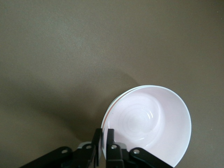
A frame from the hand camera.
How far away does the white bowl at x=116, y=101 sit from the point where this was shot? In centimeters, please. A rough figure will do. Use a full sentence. The range from the camera to the white bowl at x=116, y=101 is 18 cm.
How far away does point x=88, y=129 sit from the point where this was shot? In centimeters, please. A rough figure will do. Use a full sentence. The range from the camera to point x=88, y=129 is 20 cm.
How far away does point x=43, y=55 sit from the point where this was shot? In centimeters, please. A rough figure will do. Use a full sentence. The range from the camera to point x=43, y=55 is 18 cm.
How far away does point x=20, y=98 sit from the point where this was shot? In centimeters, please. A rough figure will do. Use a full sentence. The range from the camera to point x=20, y=98 is 18 cm.
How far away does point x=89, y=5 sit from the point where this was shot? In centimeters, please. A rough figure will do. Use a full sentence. The range from the camera to point x=89, y=5 is 19 cm.
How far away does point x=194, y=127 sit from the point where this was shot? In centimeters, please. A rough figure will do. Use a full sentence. The range from the camera to point x=194, y=127 is 24 cm.
